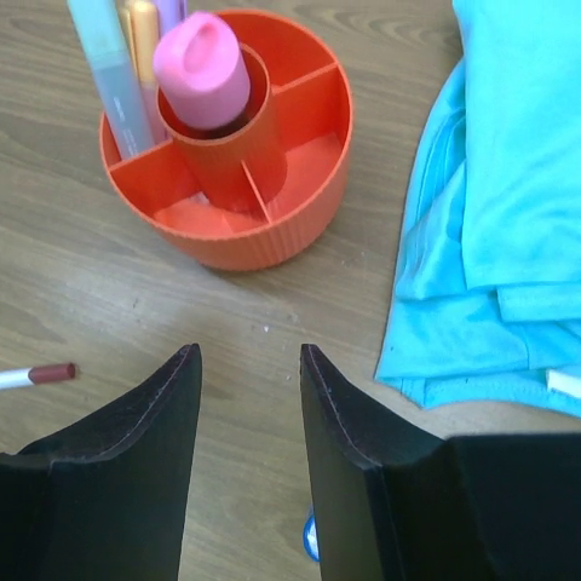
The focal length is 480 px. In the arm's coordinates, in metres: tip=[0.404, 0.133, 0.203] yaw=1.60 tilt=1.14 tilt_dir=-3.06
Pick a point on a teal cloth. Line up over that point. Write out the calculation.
Teal cloth: pixel (524, 272)
Going straight down, the gripper lands at: (294, 393)
Offset right in the image ≈ 0.153 m
Offset up in the image ≈ 0.072 m
Image right, in the arm's axes = (cos(yaw), sin(yaw)) = (cos(1.60), sin(1.60)) = (-0.029, 1.000)
Image up, in the arm's axes = (-sin(yaw), cos(yaw)) = (-1.000, -0.029)
Move = offset right × image right + offset up × image up = 0.153 × (-0.029, 1.000) + 0.072 × (-1.000, -0.029) = (-0.076, 0.151) m
Goal = tip + move = (0.404, 0.133) + (-0.076, 0.151) = (0.328, 0.284) m
Distance to move = √((-0.076)² + 0.151²) = 0.169 m
Lined up to begin with (within 0.02 m)? 0.169 ≥ 0.02, so no
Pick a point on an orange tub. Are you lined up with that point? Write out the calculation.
Orange tub: pixel (245, 178)
Going straight down, the gripper lands at: (294, 393)
Offset right in the image ≈ -0.019 m
Offset up in the image ≈ 0.120 m
Image right, in the arm's axes = (cos(yaw), sin(yaw)) = (cos(1.60), sin(1.60)) = (-0.029, 1.000)
Image up, in the arm's axes = (-sin(yaw), cos(yaw)) = (-1.000, -0.029)
Move = offset right × image right + offset up × image up = -0.019 × (-0.029, 1.000) + 0.120 × (-1.000, -0.029) = (-0.119, -0.022) m
Goal = tip + move = (0.404, 0.133) + (-0.119, -0.022) = (0.285, 0.111) m
Distance to move = √((-0.119)² + (-0.022)²) = 0.121 m
Lined up (within 0.02 m)? 0.121 ≥ 0.02, so no
